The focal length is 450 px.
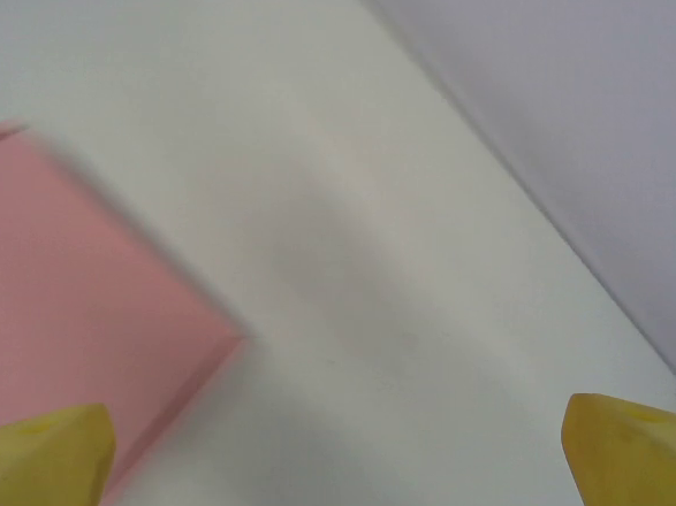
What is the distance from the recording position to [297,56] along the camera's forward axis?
0.379 metres

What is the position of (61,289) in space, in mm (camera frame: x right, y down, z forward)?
(-140, 18, 223)

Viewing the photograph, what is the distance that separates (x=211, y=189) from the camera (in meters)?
0.290

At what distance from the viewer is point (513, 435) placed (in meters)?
0.361

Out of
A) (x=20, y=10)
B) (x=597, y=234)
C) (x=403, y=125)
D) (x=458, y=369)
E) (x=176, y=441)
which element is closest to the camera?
(x=176, y=441)

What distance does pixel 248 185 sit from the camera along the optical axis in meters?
0.306

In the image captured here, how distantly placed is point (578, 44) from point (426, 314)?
11.27 inches

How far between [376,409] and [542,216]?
1.056 ft

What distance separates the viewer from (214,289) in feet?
0.880

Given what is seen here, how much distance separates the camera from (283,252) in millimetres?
303

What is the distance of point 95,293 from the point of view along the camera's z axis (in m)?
0.231

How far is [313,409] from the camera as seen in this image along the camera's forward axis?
276 mm

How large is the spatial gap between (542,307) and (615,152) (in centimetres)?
16.8

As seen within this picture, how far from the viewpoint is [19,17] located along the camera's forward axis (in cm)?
25.9

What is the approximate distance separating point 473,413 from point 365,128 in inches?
9.83

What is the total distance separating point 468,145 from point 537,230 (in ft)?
0.390

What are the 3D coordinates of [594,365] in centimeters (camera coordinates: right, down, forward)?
(25.8, 11.3, 45.7)

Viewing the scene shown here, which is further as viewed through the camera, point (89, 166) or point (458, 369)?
point (458, 369)

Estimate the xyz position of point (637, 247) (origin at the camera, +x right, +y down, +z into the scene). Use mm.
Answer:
(319, -6, 482)

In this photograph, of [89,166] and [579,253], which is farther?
[579,253]

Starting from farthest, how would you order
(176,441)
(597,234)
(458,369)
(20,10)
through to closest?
(597,234)
(458,369)
(20,10)
(176,441)

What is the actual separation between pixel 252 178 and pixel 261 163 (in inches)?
0.62

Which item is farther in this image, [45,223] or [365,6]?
[365,6]
